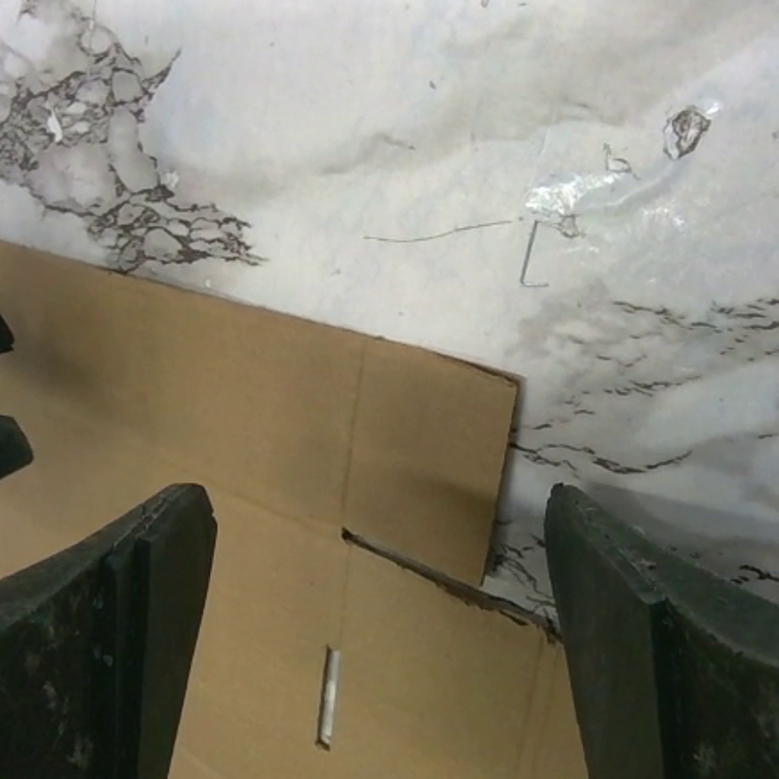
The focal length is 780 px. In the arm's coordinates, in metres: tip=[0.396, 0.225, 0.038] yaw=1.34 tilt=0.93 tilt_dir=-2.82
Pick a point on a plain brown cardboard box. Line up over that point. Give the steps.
Plain brown cardboard box: pixel (164, 385)
Going straight down, the gripper lands at: (440, 480)
Gap right in the picture ≈ -0.091 m
Gap up in the picture ≈ 0.016 m
Picture right, in the arm's axes = (cos(yaw), sin(yaw)) = (cos(1.34), sin(1.34)) = (0.229, 0.973)
Picture up, in the arm's axes = (-sin(yaw), cos(yaw)) = (-0.973, 0.229)
Move = gap right × picture right + gap up × picture up = -0.091 × (0.229, 0.973) + 0.016 × (-0.973, 0.229) = (-0.036, -0.085) m
Target = tip + move = (0.396, 0.225) + (-0.036, -0.085) = (0.360, 0.140) m
Length of the move = √((-0.036)² + (-0.085)²) = 0.092 m
Lined up before moving (within 0.02 m)? 0.092 ≥ 0.02, so no
